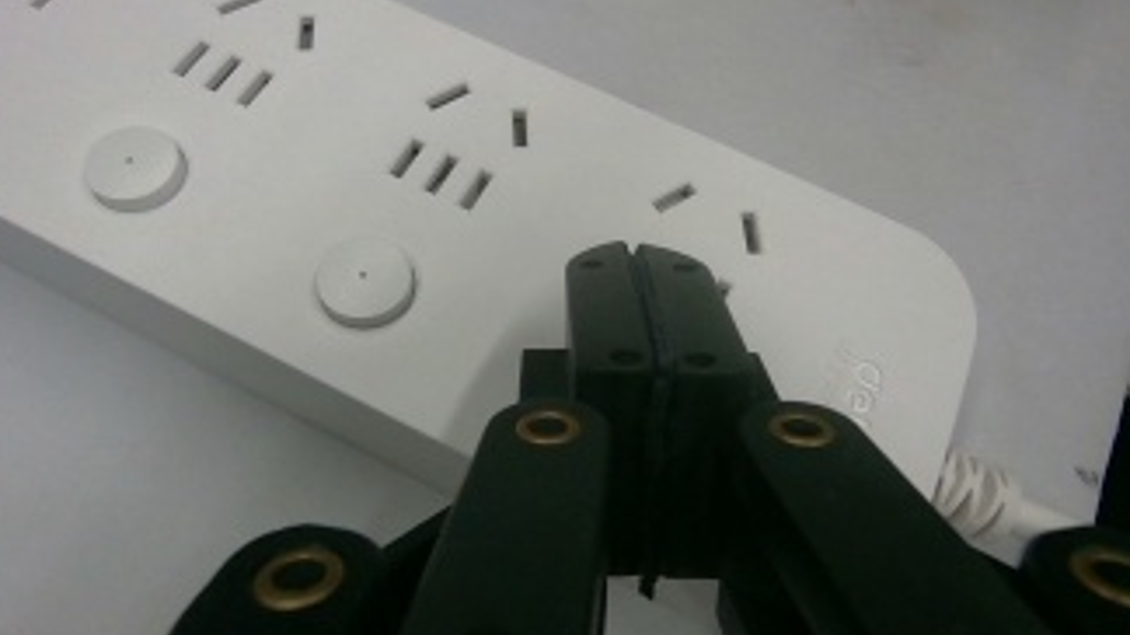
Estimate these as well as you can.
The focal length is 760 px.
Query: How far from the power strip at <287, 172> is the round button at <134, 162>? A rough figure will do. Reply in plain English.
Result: The segment joining the round button at <134, 162> and the power strip at <287, 172> has a length of 2 cm.
